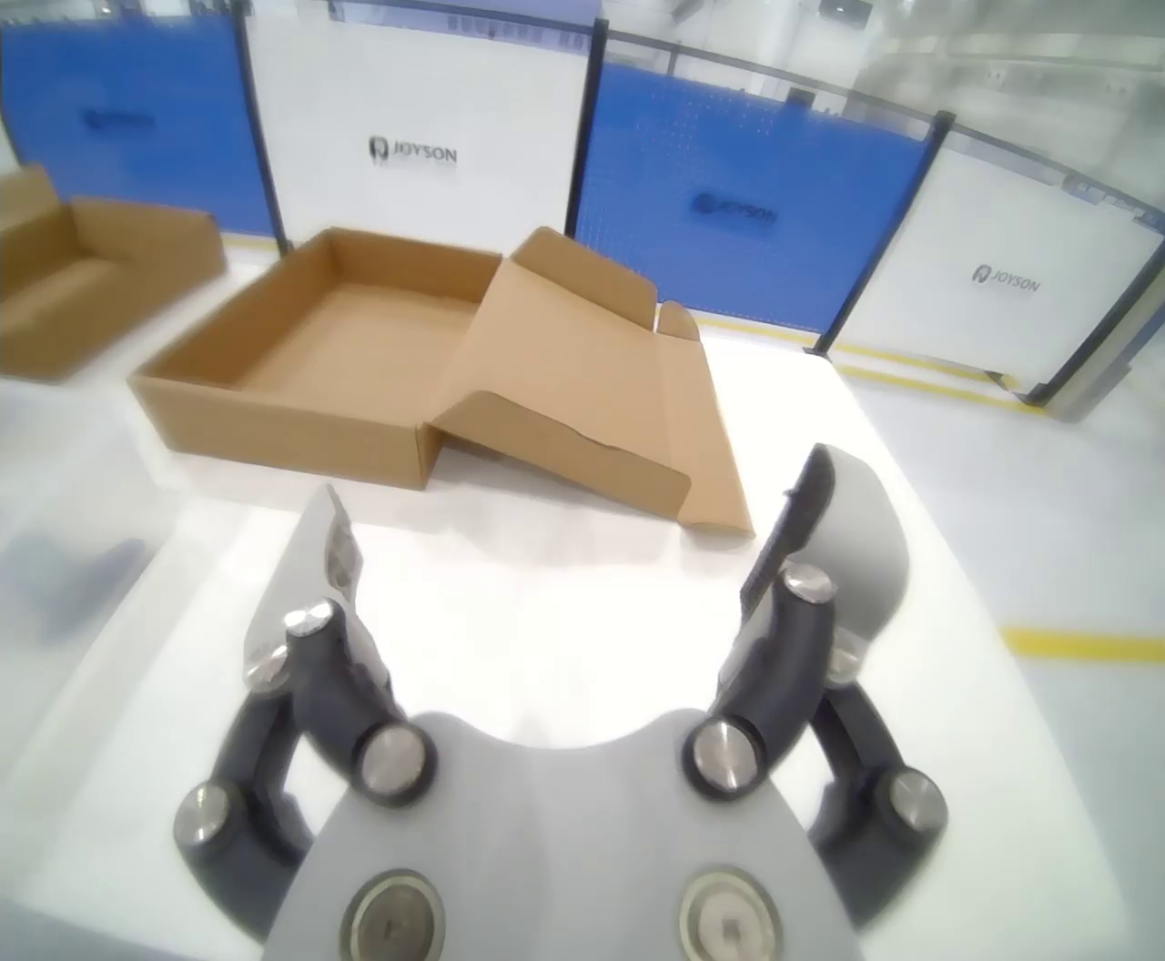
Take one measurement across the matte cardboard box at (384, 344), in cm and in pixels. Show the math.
Actual span ≈ 48.8 cm
Endpoints: (206, 320), (712, 390)
Span in the image = sqrt((712 - 206)^2 + (390 - 320)^2) = 511 px
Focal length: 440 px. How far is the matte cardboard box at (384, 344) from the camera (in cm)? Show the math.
Depth = focal length * actual span / span in the image = 440 * 48.8 / 511 = 42.0 cm
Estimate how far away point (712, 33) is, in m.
1.647
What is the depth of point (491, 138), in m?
1.915
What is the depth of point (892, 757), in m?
0.071
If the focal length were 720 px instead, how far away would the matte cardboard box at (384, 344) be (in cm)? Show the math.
Depth = focal length * actual span / span in the image = 720 * 48.8 / 511 = 68.8 cm
